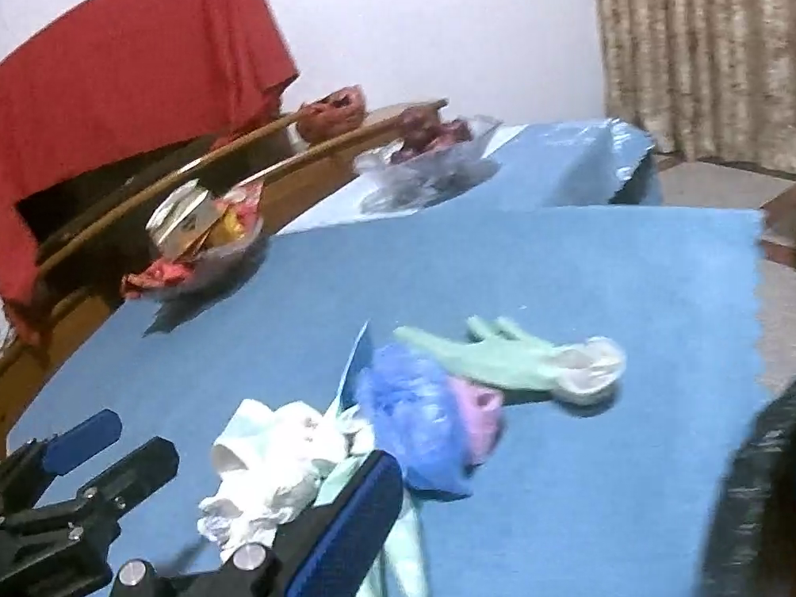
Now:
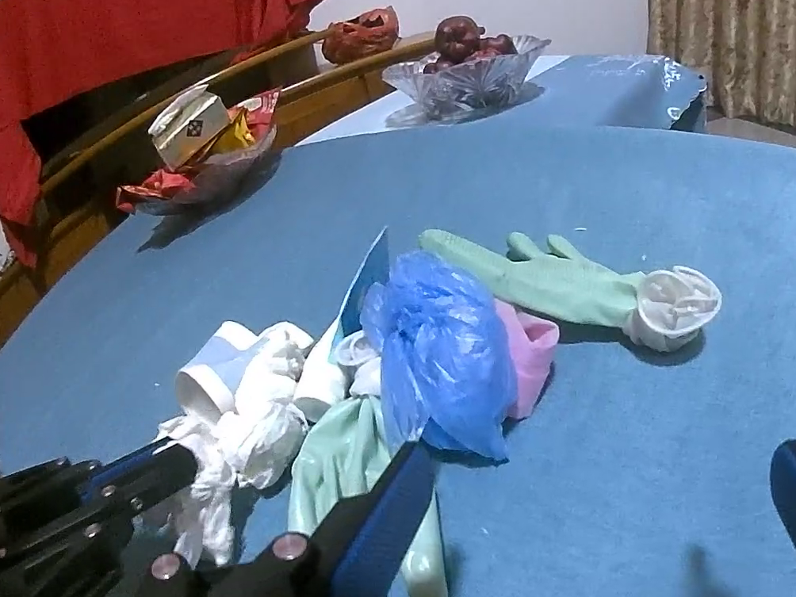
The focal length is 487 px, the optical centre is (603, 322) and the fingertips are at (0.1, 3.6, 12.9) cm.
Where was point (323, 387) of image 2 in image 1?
[331, 450]
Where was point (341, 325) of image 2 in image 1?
[341, 402]
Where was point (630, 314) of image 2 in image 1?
[554, 380]
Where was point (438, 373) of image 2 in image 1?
[413, 434]
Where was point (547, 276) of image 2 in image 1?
[490, 355]
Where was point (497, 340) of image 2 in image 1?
[452, 408]
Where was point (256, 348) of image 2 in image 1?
[277, 423]
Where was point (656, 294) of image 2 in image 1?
[571, 363]
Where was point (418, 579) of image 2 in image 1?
[407, 580]
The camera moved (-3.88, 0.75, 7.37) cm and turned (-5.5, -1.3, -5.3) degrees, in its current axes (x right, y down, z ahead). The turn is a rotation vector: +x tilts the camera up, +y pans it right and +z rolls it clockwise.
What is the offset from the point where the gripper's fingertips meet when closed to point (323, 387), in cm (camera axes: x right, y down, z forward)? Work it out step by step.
Same point in image 1: (331, 450)
Lens distortion: too large to triangulate
Depth by eye ~ 21.4 cm
Right of the camera ~ -14.0 cm
Down from the camera ~ 3.3 cm
From the fingertips = (right, down, depth) - fingertips = (-14.0, 3.3, 21.4) - (0.1, 3.6, 12.9) = (-14.1, -0.3, 8.5) cm
Is that point where the fingertips would close? no
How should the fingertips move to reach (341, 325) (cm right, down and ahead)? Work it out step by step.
Same point in image 1: (341, 402)
Lens distortion: too large to triangulate
Depth by eye ~ 23.2 cm
Right of the camera ~ -13.9 cm
Down from the camera ~ 0.2 cm
From the fingertips = (right, down, depth) - fingertips = (-13.9, 0.2, 23.2) - (0.1, 3.6, 12.9) = (-14.0, -3.4, 10.3) cm
Is that point where the fingertips would close? no
